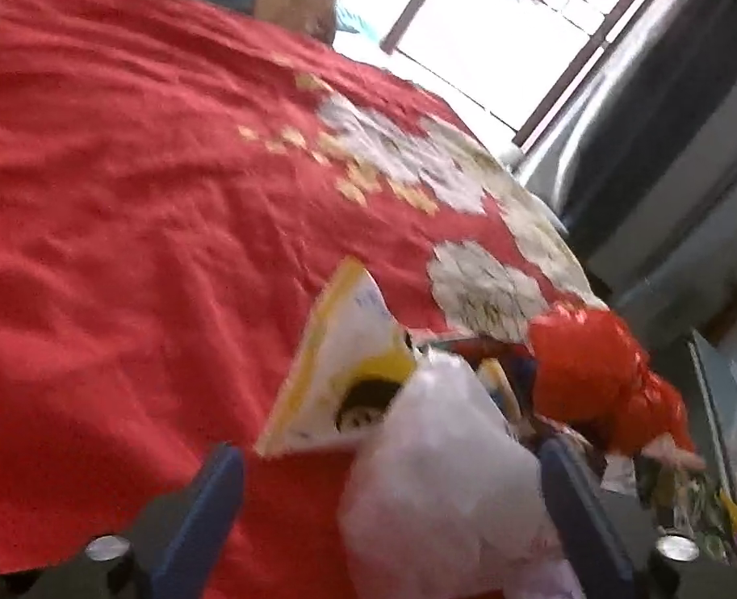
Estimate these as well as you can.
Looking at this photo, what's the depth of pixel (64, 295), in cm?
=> 15.3 cm
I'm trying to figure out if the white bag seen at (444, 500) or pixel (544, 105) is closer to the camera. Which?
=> the white bag seen at (444, 500)
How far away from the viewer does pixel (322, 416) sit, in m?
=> 0.160 m
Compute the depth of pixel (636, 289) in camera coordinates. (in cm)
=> 172.8 cm
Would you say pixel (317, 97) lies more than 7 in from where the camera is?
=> yes
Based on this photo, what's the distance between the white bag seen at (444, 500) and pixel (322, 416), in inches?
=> 2.2 in
